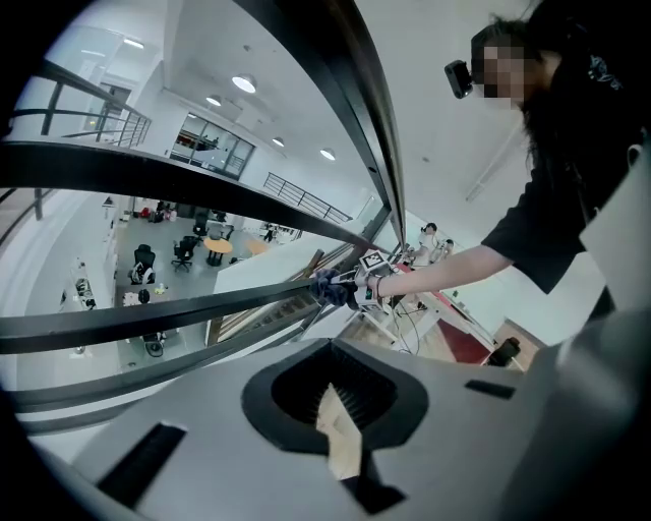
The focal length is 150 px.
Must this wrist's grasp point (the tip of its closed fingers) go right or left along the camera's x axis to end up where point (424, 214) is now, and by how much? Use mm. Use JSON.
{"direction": "right", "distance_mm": 3183}

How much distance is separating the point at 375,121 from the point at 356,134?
0.138ft

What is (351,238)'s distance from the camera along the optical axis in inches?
18.02

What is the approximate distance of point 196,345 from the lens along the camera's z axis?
98.34 inches

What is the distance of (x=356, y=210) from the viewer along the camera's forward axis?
5.915 m

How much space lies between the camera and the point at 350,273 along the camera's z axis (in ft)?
1.561

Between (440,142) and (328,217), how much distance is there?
4.639m

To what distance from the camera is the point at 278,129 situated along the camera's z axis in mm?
5199

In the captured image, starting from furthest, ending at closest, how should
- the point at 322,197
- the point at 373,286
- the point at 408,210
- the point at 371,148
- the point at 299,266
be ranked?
the point at 322,197
the point at 408,210
the point at 299,266
the point at 373,286
the point at 371,148

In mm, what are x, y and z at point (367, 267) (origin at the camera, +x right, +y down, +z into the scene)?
(114, 19, 439)

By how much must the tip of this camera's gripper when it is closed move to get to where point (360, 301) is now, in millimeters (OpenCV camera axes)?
(81, 62, 307)

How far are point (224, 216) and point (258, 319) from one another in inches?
268.65

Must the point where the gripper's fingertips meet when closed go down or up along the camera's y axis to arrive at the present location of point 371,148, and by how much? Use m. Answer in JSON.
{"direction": "up", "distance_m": 0.277}

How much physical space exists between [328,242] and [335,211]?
9.065 feet

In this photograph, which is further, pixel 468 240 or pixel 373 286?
pixel 468 240

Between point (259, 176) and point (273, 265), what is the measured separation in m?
7.236

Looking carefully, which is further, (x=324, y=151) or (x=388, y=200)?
(x=324, y=151)

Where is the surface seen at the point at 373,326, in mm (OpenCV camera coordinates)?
(600, 875, 1913)

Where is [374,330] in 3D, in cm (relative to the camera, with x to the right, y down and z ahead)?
(60.2, 91.1, 186.3)

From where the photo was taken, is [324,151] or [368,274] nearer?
[368,274]

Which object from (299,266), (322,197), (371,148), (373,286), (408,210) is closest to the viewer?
(371,148)

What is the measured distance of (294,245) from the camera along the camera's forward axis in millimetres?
3007

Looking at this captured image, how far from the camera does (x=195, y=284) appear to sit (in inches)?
149.37

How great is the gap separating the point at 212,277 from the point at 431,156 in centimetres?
768.7

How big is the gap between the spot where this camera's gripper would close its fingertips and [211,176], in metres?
0.177

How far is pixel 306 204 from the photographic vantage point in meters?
6.651

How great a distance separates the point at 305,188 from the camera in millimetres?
6848
